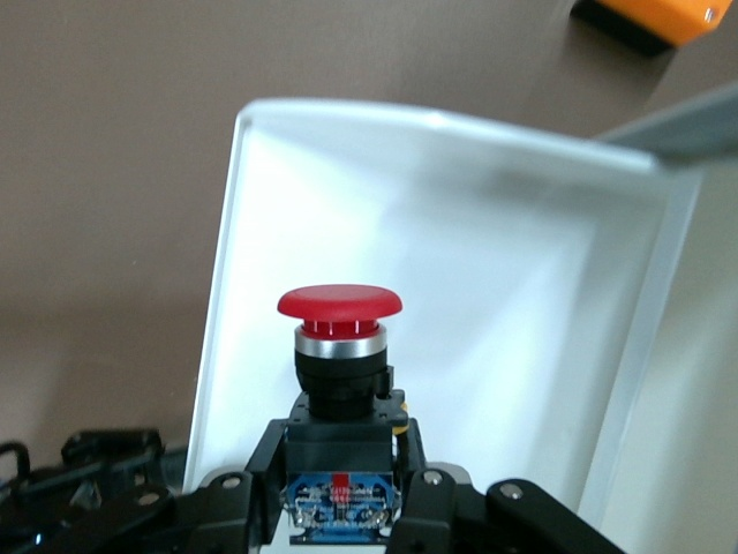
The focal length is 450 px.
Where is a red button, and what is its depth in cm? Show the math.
Pixel: (339, 312)
Edge pixels: (285, 315), (400, 308)
Size in the image = √((400 − 285)² + (315 − 308)²) = 115 px
Physical size ≈ 3.6 cm
Distance = focal length × physical size ÷ size in the image = 450 × 3.6 ÷ 115 = 14.1 cm
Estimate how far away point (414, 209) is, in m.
0.23
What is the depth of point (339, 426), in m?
0.14
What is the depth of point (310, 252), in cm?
23.0
